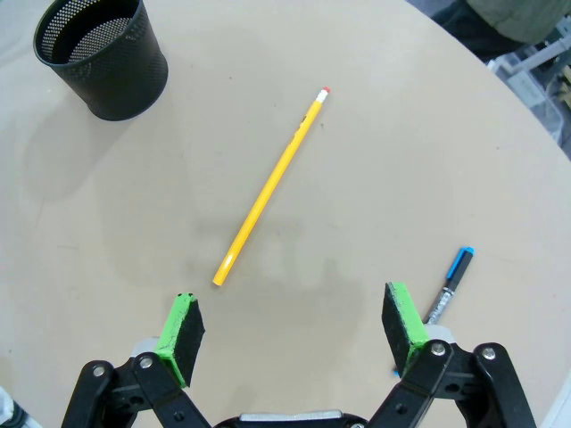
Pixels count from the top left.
Measured from the camera, the blue pen located at (448, 283) is 261mm away.
The distance from the camera to the yellow pencil located at (269, 187) is 246mm.
The point at (74, 276) sits 224mm from the camera.
